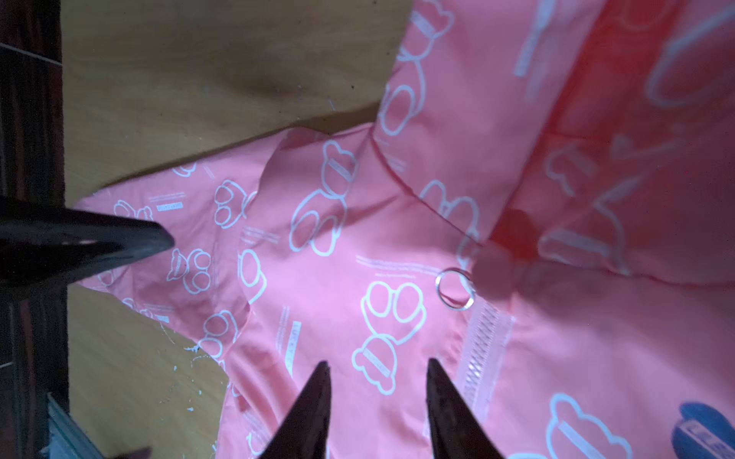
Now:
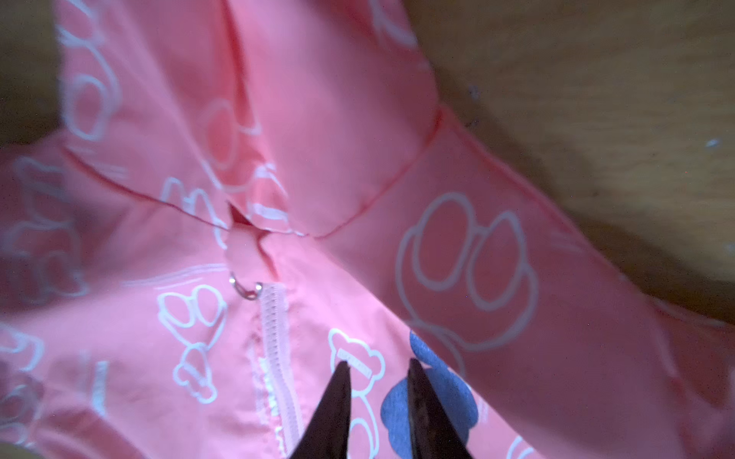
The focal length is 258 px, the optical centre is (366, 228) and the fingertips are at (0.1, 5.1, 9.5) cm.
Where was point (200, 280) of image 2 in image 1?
[412, 278]
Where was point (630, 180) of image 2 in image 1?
out of view
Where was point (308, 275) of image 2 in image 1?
[561, 320]
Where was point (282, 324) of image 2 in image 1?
[494, 358]
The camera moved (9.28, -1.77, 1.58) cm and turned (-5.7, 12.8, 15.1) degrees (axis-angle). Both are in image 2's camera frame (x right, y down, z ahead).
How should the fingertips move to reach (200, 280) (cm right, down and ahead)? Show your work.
Same point in image 1: (412, 278)
Lens distortion: small
Corrected for the turn = (412, 278) rotated by (5.7, -12.8, -15.1) degrees = (362, 246)
Shift in x = 362 − 200 = 162 px
Pixels from centre = 362 − 366 = -4 px
Depth = (focal length × move right − pixels from centre × move ahead) / shift = (258 × 9.28 − (-4) × 1.58) / 162 = (2394.24 − (-6.32)) / 162 = 2400.56 / 162 = 14.8 cm
Right of the camera ≈ -9.6 cm
Down from the camera ≈ 2.8 cm
Offset = (right, down, depth) − fingertips = (-9.6, 2.8, 14.8) − (0.1, 5.1, 9.5) = (-9.7, -2.3, 5.3) cm
Between the fingers? no
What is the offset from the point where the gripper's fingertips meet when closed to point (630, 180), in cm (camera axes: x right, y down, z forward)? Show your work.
Same point in image 1: out of view, so can't triangulate
Depth by eye ≈ 10.6 cm
Right of the camera ≈ 10.9 cm
Down from the camera ≈ -1.8 cm
Offset = (right, down, depth) − fingertips = (10.9, -1.8, 10.6) − (0.1, 5.1, 9.5) = (10.8, -6.9, 1.1) cm
Between the fingers? no
